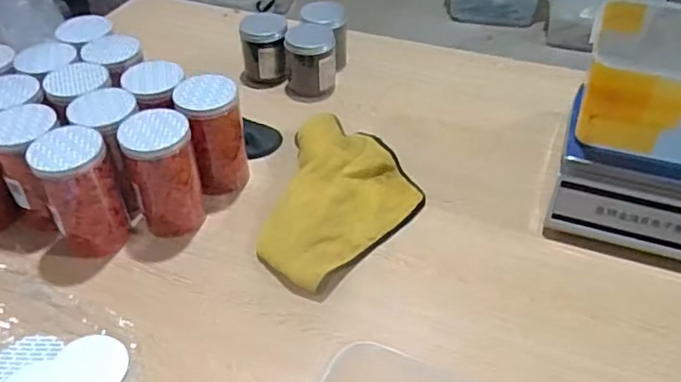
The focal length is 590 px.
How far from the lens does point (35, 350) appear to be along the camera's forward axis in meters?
0.646

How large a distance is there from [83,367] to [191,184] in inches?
9.74

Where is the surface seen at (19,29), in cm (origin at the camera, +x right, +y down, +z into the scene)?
(-102.7, -51.6, 188.1)

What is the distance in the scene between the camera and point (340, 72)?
1.068m

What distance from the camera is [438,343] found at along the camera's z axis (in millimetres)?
659

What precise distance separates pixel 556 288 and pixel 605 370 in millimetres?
115

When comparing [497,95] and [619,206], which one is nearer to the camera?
[619,206]

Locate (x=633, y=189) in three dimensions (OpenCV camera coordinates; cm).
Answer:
(35.8, -0.2, 71.9)

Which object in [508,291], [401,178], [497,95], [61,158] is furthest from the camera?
[497,95]

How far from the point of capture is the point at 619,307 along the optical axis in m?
0.704

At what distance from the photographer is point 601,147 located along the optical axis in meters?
0.719

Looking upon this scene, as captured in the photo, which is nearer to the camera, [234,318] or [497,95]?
[234,318]

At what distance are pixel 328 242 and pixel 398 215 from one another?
0.109 m

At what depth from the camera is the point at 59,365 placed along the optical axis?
2.086ft

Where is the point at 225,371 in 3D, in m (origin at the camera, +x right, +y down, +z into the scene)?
(-0.125, 0.196, 0.640)

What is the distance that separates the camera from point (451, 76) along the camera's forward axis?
3.380ft

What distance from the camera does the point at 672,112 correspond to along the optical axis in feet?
2.183

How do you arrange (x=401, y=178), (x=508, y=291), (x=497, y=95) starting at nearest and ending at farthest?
(x=508, y=291) → (x=401, y=178) → (x=497, y=95)

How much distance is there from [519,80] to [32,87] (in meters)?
0.746

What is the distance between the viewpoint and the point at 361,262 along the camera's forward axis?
731 millimetres

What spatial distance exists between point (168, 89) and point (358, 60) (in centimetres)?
42.1

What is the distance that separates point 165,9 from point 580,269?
0.922m
